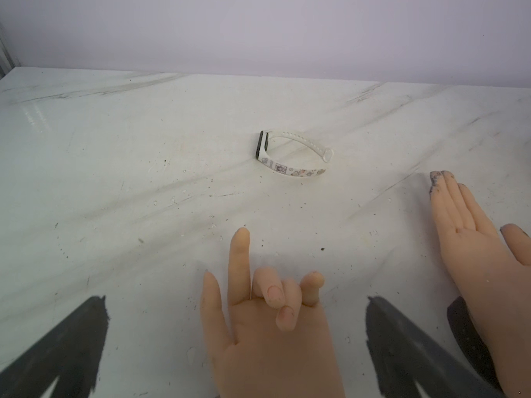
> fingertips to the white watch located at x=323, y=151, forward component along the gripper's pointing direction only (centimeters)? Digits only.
26.0
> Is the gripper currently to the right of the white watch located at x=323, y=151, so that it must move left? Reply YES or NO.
NO
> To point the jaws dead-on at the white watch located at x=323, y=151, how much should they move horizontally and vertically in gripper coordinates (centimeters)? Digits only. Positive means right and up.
(11.4, -5.8)
